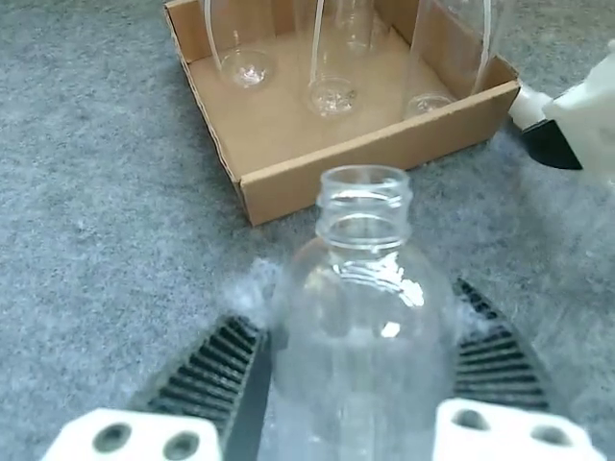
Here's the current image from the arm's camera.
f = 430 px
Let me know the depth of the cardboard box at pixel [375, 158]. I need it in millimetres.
218
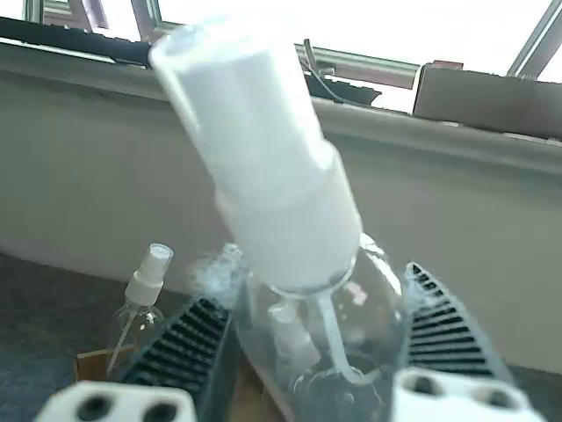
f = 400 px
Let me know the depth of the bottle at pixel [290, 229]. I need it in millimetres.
87
